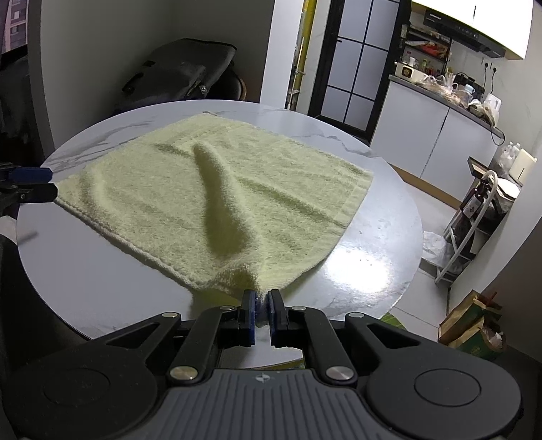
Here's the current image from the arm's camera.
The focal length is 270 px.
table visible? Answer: Yes
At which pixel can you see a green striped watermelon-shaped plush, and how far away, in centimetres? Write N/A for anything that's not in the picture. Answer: N/A
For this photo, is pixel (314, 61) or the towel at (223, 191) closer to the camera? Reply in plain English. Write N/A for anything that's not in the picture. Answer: Closer: the towel at (223, 191)
